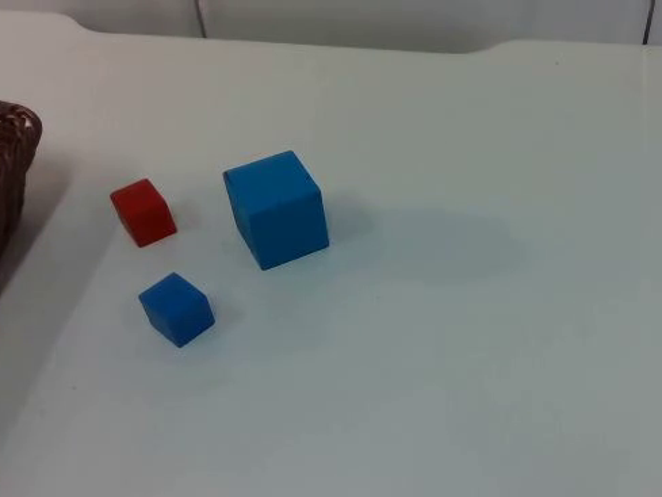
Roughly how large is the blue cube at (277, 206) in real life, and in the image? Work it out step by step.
Physical span ≈ 6.6 cm
Endpoints: (262, 160), (295, 258)
Span in the image = √((295 − 262)² + (258 − 160)²) = 103 px
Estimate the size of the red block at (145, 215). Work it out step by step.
Physical span ≈ 4.0 cm
Endpoints: (131, 186), (158, 240)
Span in the image = √((158 − 131)² + (240 − 186)²) = 60 px
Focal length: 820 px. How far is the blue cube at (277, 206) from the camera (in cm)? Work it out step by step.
Depth = focal length × physical span / span in the image = 820 × 6.6 / 103 = 52.5 cm
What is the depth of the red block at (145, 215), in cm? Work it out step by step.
Depth = focal length × physical span / span in the image = 820 × 4.0 / 60 = 54.7 cm
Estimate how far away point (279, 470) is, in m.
0.449
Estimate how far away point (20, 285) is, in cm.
54.5
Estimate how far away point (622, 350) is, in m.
0.500
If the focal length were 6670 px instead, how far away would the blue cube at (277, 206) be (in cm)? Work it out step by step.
Depth = focal length × physical span / span in the image = 6670 × 6.6 / 103 = 427.4 cm
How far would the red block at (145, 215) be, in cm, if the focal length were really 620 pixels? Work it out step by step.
Depth = focal length × physical span / span in the image = 620 × 4.0 / 60 = 41.3 cm
